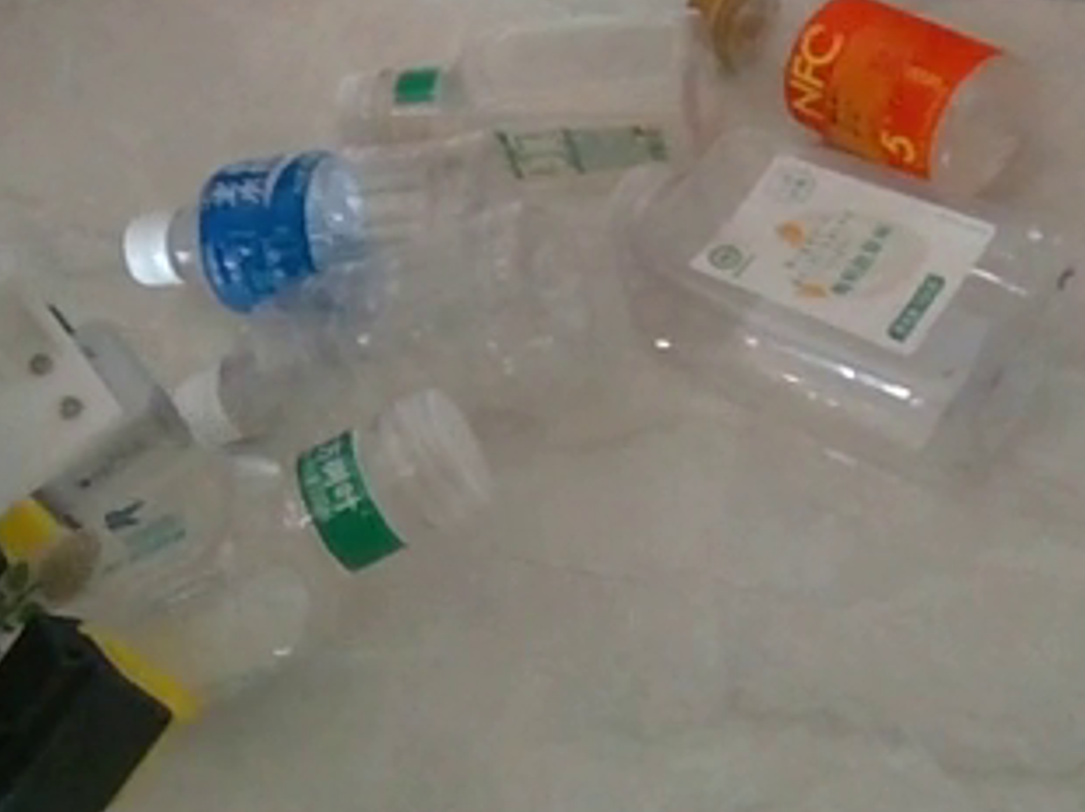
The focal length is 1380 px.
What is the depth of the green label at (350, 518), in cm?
40.7
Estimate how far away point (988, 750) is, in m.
0.397
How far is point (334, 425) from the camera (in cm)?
53.5
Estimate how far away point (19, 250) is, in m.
0.649
